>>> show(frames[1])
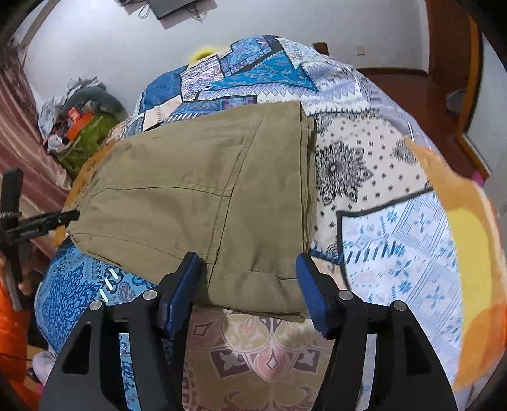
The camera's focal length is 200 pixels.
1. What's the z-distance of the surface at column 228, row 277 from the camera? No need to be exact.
approximately 118 mm
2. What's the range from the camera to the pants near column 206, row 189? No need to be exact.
approximately 164 mm
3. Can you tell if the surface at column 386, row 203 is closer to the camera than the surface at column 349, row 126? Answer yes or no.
yes
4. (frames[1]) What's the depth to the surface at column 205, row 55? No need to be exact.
approximately 1115 mm
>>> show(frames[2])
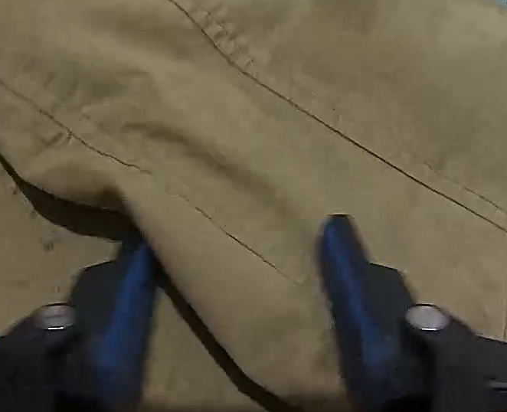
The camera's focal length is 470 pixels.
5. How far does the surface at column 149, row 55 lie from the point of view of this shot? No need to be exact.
approximately 128 mm
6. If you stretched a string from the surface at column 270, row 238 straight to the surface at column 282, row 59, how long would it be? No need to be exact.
approximately 60 mm
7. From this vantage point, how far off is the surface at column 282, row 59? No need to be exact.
approximately 142 mm
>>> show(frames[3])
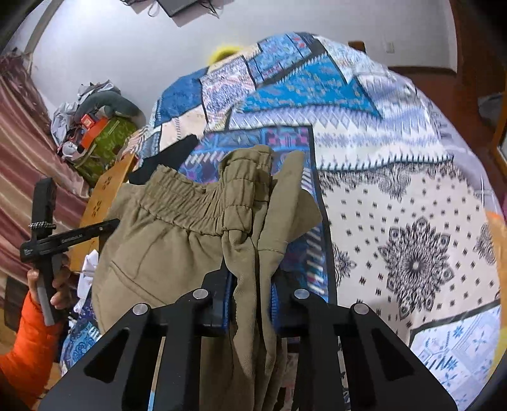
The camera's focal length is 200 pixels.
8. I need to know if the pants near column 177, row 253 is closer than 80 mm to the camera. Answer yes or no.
no
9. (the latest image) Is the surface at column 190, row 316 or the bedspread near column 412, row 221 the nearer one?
the surface at column 190, row 316
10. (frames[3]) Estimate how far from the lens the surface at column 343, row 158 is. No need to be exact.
approximately 241 mm
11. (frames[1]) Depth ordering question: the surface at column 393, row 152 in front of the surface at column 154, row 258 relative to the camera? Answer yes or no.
no
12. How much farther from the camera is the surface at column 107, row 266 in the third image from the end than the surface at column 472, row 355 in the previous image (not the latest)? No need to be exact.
51 mm
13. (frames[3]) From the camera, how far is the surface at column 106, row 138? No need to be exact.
approximately 1153 mm
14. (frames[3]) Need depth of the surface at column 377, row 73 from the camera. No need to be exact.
approximately 246 mm
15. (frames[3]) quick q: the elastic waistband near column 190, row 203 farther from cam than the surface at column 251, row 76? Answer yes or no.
no
